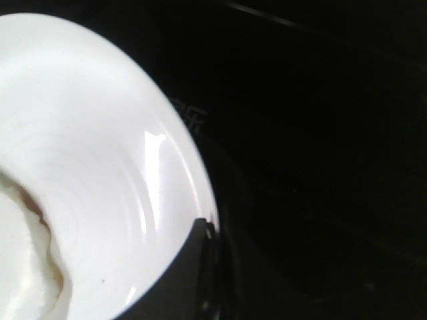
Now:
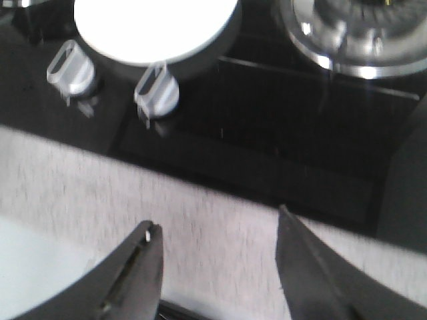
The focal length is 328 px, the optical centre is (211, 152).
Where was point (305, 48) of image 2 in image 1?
out of view
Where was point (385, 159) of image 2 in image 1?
out of view
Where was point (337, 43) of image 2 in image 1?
out of view
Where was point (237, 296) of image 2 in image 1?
out of view
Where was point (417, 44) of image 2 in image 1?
out of view
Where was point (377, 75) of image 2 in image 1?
out of view
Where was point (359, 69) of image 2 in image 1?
out of view
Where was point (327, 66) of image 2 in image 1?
out of view
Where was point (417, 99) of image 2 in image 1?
out of view
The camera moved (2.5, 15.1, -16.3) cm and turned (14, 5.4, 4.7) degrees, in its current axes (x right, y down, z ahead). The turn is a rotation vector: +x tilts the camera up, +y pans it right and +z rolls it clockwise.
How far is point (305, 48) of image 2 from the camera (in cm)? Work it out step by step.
Match in image 1: out of view, so can't triangulate
Depth ≈ 32.7 cm
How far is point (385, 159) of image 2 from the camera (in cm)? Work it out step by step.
Match in image 1: out of view, so can't triangulate
Depth ≈ 27.9 cm
